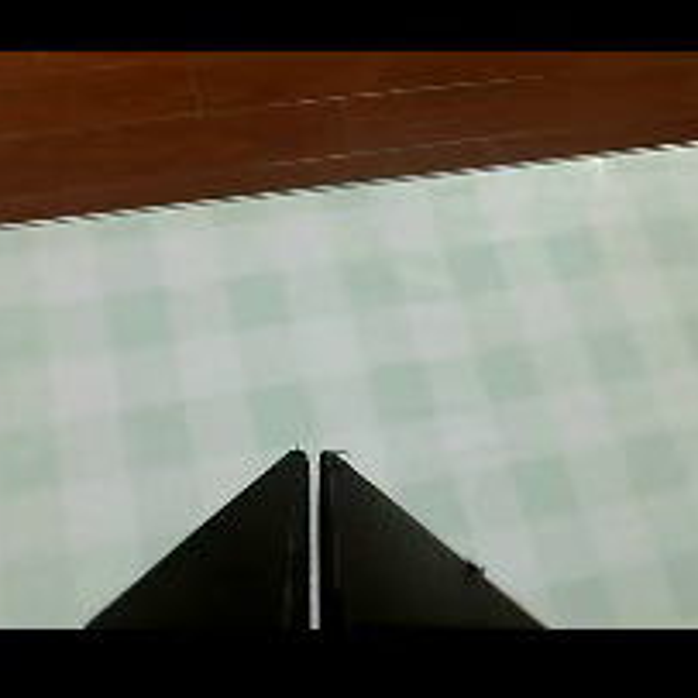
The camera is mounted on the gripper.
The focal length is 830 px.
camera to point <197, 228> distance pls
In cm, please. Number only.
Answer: 55.8
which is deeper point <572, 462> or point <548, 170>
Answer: point <548, 170>
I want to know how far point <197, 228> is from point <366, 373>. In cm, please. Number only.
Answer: 15.1
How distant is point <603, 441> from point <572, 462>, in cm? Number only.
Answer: 2.8
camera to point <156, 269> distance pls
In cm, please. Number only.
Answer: 54.1
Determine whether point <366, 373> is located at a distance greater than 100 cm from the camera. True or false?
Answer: false
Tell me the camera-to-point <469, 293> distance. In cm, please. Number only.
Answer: 57.4
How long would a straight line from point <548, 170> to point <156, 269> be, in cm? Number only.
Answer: 30.0
